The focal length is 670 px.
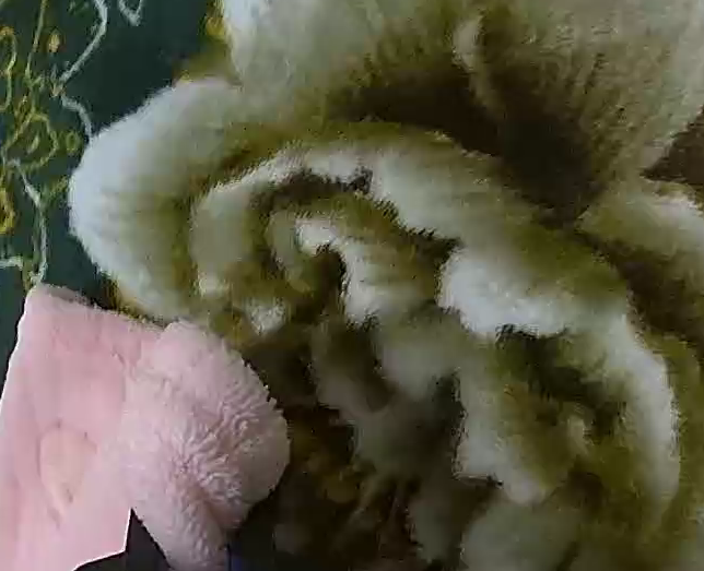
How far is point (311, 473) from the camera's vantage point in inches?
6.02

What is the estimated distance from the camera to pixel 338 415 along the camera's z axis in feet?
0.487

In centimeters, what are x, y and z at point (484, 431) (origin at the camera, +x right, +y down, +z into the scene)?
(2.7, 2.9, 13.1)

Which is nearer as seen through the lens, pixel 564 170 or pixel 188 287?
pixel 564 170

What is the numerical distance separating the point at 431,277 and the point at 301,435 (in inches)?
1.93

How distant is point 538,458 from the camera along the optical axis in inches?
4.95

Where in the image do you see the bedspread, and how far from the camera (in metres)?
[517, 191], 0.126 metres

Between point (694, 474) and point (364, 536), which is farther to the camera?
point (364, 536)

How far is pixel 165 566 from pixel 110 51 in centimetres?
15.0

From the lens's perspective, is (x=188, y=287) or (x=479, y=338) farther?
(x=188, y=287)

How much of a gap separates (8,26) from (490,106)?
0.186 metres

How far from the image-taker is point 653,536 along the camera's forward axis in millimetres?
114

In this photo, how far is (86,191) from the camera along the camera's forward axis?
0.189 metres

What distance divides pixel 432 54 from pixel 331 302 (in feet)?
0.190

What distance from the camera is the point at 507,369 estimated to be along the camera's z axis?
0.129 meters

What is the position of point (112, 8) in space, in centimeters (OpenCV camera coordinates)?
(-6.8, -8.5, 18.0)

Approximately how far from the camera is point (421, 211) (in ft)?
0.447

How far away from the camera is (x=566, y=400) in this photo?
0.123m
